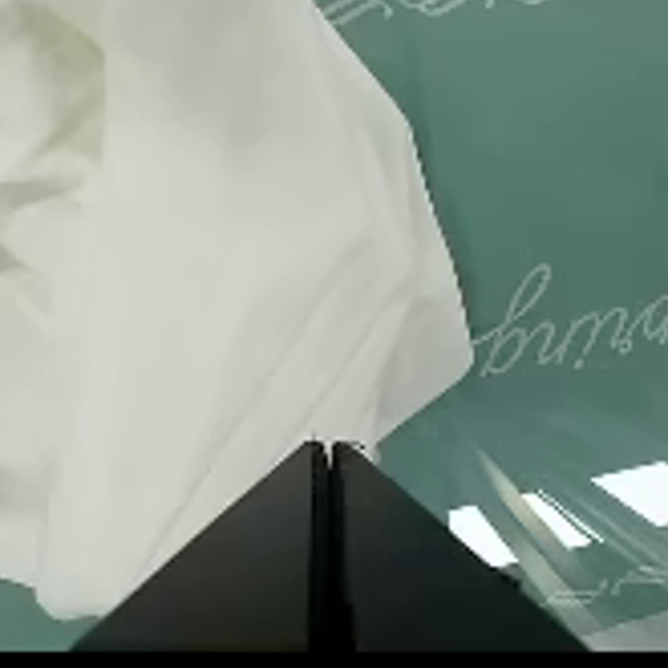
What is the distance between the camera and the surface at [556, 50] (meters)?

0.331 meters

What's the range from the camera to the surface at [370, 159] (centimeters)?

31.2 centimeters

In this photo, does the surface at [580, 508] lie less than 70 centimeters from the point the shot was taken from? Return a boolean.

true

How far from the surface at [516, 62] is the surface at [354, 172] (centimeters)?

7.0 centimeters

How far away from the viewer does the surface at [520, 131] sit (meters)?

0.334 meters

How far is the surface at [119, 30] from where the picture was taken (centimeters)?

28.5 centimeters

